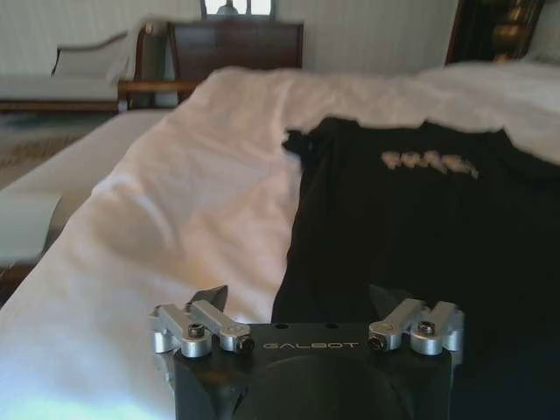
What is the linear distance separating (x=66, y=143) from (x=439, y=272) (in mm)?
3000

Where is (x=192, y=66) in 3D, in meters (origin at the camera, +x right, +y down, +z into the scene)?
(-0.783, -1.311, 3.036)

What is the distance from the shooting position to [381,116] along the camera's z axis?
2.873 feet

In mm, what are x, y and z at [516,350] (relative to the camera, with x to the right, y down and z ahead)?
(188, 109, 273)

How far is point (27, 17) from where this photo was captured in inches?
125.06

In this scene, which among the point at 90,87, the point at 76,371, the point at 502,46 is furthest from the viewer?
the point at 90,87

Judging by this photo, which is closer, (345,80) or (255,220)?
(255,220)

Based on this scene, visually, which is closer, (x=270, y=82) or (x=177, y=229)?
(x=177, y=229)

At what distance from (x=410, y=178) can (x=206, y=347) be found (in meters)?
0.464

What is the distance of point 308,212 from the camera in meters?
0.422

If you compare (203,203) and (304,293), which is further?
(203,203)

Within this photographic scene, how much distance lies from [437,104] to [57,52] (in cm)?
371.1

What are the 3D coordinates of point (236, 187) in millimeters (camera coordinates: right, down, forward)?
(-67, -40, 516)

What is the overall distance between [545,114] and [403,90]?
440 mm

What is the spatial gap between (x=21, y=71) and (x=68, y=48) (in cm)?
56.7

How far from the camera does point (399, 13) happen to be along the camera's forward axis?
3.346 metres

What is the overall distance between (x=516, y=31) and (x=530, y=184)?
240.1cm

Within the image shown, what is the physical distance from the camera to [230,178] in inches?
20.82

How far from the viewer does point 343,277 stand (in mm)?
329

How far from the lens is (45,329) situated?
0.239 metres

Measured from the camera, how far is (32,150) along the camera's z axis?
8.186 ft

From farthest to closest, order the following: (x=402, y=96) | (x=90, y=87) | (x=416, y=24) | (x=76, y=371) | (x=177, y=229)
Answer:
(x=416, y=24), (x=90, y=87), (x=402, y=96), (x=177, y=229), (x=76, y=371)

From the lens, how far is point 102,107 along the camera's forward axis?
2901 millimetres
